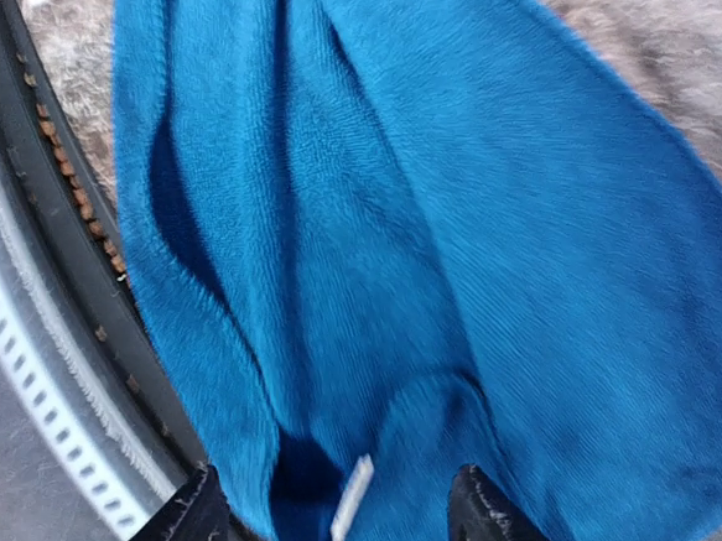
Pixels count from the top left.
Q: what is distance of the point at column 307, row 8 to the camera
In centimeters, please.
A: Its depth is about 11.1 centimeters.
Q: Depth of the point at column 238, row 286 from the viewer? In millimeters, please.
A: Its depth is about 131 millimeters.
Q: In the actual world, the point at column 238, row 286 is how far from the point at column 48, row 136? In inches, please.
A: Best guess: 4.6 inches.
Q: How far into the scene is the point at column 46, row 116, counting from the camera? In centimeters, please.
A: The depth is 14.1 centimeters.
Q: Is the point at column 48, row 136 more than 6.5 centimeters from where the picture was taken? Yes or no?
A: Yes.
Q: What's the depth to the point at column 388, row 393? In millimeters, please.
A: 128 millimeters.
